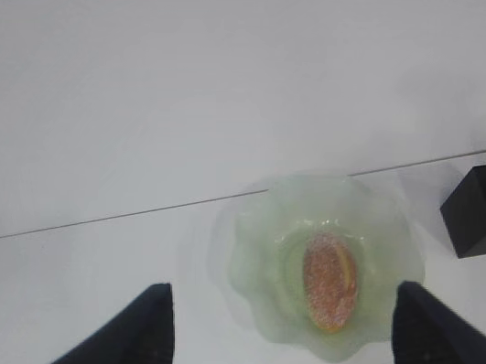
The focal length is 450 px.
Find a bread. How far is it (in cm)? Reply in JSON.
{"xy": [328, 261], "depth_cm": 49.4}
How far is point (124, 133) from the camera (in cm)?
64.8
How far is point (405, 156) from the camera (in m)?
0.630
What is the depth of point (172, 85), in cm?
68.7
